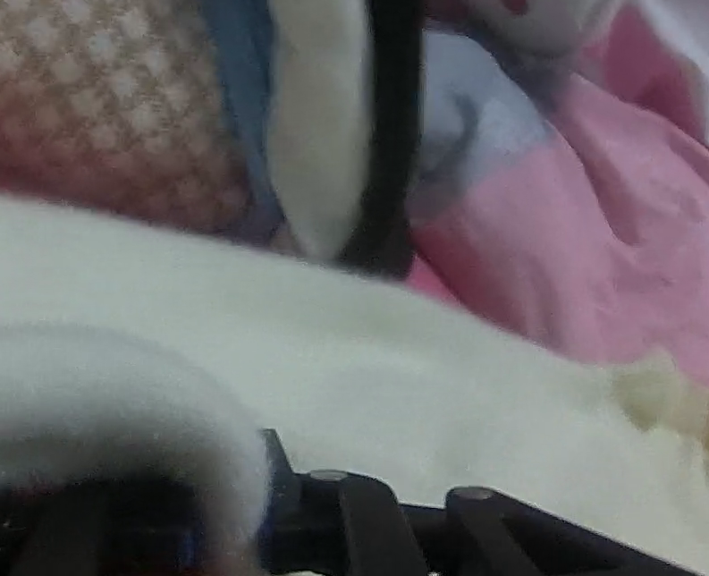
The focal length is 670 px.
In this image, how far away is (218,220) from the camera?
0.24 meters

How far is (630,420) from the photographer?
1.118ft

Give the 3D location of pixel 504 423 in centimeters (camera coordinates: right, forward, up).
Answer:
(6.0, 25.8, -5.2)

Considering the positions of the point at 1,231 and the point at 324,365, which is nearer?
the point at 1,231

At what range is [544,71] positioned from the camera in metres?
0.50

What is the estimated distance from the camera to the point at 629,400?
1.137 ft

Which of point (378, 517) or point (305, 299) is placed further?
point (305, 299)

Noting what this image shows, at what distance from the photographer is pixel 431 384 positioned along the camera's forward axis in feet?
0.79

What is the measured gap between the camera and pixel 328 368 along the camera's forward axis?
0.21m

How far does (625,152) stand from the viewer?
18.53 inches

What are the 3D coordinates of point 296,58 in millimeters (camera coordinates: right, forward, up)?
(-16, 196, 69)

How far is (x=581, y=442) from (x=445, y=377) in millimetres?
95

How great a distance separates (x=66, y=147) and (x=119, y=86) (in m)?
0.03

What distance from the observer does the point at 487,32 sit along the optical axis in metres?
0.51

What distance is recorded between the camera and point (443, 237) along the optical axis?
387 millimetres

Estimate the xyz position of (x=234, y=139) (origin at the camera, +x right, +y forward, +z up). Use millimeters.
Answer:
(-39, 219, 50)

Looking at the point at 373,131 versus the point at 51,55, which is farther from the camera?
the point at 373,131

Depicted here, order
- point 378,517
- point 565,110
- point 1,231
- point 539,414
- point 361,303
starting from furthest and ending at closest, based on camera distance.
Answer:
point 565,110 > point 539,414 > point 361,303 > point 1,231 > point 378,517

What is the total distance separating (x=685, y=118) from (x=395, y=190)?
1.225 feet

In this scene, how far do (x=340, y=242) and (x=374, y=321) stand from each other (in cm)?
3.1

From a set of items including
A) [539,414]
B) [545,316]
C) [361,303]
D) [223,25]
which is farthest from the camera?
[545,316]

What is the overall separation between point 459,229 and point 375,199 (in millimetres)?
155

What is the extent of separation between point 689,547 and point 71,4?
0.38 metres
